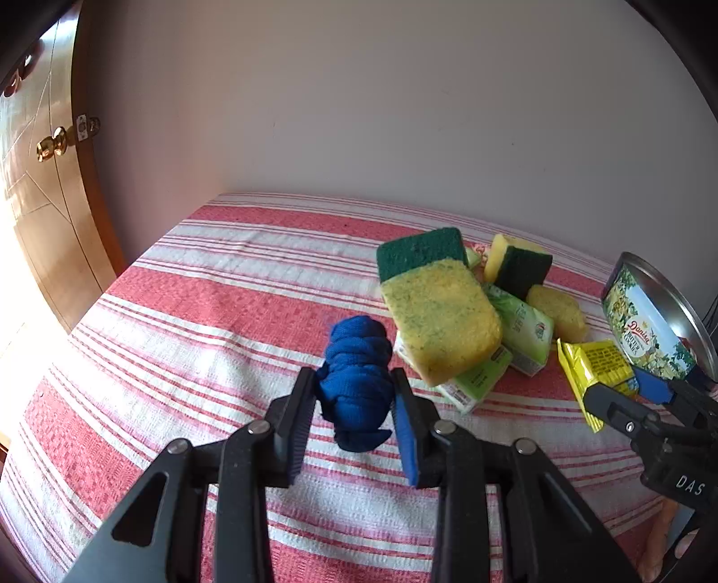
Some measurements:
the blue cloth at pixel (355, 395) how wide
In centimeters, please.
2.7 centimeters, roughly.

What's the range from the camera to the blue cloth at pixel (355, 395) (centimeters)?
Approximately 9.4 centimeters.

